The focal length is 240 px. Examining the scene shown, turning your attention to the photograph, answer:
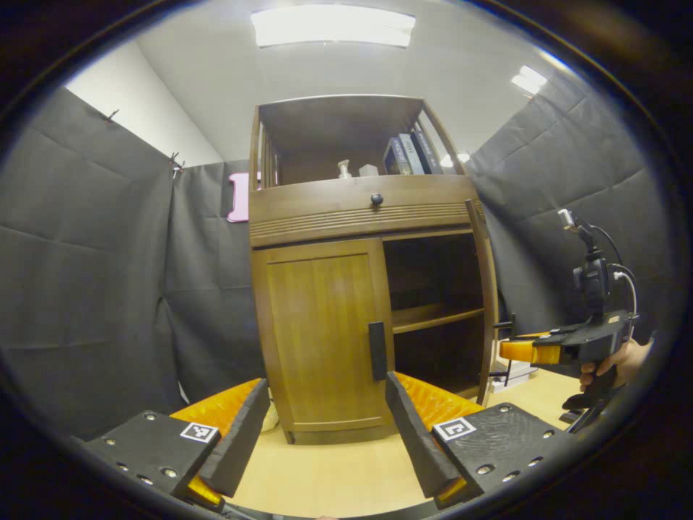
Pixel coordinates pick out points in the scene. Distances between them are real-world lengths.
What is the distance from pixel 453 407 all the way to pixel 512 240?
1.232m

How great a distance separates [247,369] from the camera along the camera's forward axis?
0.951 meters

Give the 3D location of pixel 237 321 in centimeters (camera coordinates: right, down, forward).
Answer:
(-51.3, 33.0, 97.0)

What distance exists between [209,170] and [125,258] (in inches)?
28.43

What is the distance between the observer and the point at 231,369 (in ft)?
3.076

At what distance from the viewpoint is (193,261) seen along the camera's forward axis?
97.2 cm

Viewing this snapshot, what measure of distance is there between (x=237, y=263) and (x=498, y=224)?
1362 millimetres

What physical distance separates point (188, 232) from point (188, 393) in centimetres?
104.1

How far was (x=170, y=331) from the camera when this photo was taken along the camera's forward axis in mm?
878

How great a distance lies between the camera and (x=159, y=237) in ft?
3.003

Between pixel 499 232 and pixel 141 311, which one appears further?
pixel 499 232

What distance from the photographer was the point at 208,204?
101.2 cm

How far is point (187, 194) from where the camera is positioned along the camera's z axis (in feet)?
3.290

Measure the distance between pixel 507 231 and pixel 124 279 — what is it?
1.849 m

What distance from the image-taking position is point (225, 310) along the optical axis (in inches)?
38.08

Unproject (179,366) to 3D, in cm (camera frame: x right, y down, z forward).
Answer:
(-88.4, 65.9, 87.7)

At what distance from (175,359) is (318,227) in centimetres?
119.6

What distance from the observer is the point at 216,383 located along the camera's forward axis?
0.911 meters

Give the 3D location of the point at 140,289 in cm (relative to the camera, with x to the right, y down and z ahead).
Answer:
(-93.4, 15.0, 73.6)
